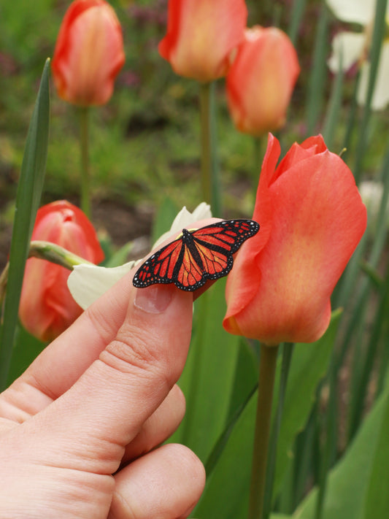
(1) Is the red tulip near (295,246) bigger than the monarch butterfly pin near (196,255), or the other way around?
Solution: The red tulip.
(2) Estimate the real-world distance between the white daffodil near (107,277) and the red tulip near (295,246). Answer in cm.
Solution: Around 7.3 cm.
